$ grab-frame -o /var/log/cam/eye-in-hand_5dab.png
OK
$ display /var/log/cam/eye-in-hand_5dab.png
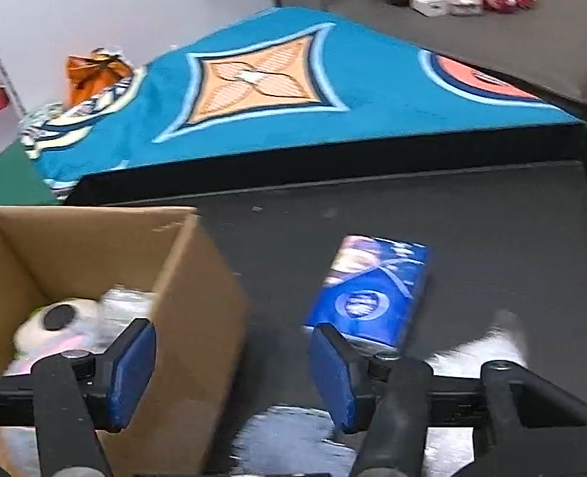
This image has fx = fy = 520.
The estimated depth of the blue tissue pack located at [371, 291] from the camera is 10.6 inches.
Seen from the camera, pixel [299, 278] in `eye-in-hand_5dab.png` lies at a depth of 12.4 inches.
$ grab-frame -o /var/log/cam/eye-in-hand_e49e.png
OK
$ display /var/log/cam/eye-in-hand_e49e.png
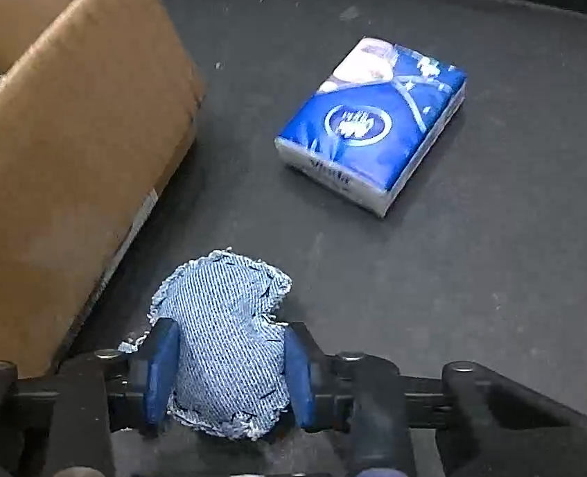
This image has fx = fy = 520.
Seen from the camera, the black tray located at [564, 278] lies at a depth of 6.6 inches.
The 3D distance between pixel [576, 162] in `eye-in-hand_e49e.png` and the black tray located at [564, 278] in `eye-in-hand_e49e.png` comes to 2.1 inches.
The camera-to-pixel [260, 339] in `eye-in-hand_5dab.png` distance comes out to 11.4 inches.
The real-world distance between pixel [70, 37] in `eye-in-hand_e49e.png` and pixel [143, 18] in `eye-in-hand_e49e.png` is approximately 1.2 inches.
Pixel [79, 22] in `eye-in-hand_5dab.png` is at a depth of 52.0 inches.
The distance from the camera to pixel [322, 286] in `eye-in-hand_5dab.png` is 12.1 inches.
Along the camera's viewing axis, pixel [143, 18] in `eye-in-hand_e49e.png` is 6.1 inches out.
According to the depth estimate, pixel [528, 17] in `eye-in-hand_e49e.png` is 9.1 inches from the camera.
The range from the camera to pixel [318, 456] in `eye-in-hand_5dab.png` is 8.7 inches.
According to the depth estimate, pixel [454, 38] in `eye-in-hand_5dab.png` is 22.1 inches from the camera.
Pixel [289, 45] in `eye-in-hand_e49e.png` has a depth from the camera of 9.7 inches.
